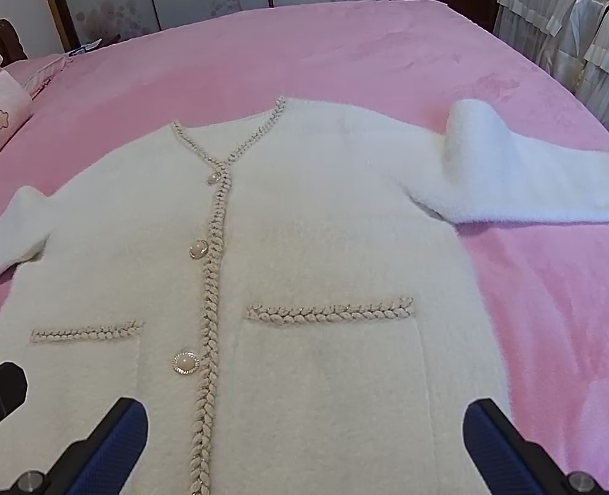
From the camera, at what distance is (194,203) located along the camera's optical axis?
1.433ft

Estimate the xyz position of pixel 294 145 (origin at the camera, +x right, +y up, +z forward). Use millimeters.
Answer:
(-14, 141, 503)

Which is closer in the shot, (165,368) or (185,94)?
(165,368)

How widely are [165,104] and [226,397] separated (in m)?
0.651

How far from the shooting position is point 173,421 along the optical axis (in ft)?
0.831

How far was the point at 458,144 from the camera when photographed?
41.5 cm

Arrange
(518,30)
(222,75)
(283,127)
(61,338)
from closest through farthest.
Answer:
1. (61,338)
2. (283,127)
3. (222,75)
4. (518,30)

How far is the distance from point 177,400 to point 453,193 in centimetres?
34.7

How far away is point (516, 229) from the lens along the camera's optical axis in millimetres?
369

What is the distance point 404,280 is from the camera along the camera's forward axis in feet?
1.074

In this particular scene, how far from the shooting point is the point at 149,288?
0.351 meters

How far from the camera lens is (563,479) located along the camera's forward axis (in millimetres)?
56

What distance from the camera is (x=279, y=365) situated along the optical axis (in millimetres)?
283

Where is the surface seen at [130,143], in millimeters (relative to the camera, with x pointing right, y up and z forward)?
(-297, 186, 579)

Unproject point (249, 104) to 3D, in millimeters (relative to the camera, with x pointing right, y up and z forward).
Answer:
(-98, 259, 637)

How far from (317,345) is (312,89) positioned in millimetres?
520

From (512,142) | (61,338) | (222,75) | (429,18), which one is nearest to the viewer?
(61,338)

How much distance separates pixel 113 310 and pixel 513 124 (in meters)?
0.621

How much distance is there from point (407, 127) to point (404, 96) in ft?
0.410

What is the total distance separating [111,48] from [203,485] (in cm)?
175.7

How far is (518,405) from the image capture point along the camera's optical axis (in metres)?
0.243

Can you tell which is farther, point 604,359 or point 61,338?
point 61,338

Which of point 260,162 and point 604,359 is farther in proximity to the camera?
point 260,162
